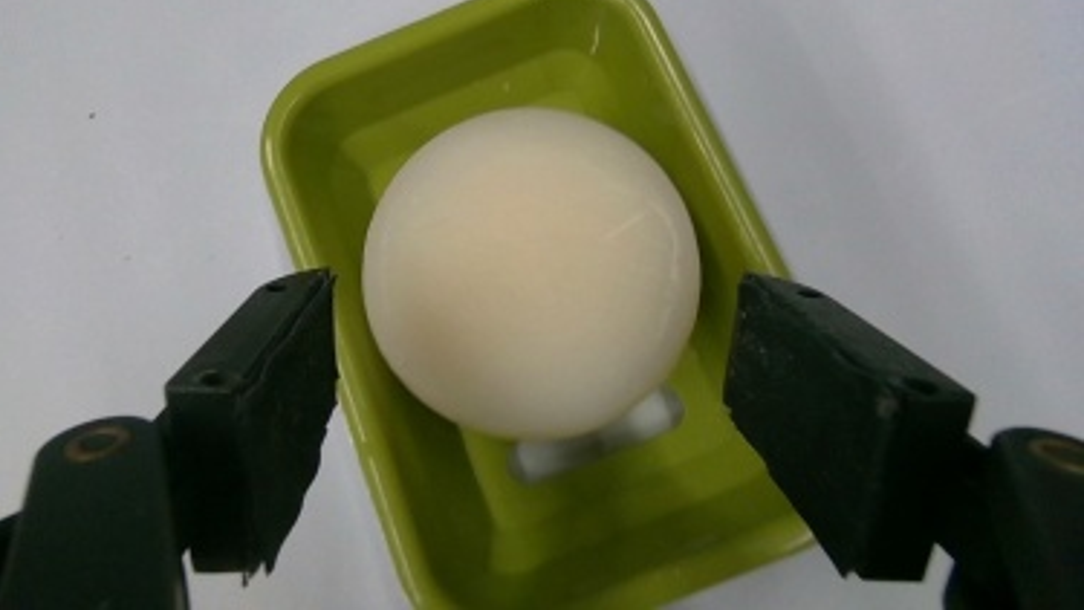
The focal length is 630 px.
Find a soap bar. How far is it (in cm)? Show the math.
Location: (533, 270)
Opposite edges: (362, 273), (698, 273)
Apparent span = 698 - 362 = 336 px
Actual span ≈ 6.5 cm
Depth = focal length · actual span / apparent span = 630 · 6.5 / 336 = 12.2 cm
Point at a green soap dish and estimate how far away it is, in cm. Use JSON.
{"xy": [657, 521], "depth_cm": 13.0}
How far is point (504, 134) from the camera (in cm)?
12.2
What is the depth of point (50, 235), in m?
0.179
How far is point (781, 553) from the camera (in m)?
0.113
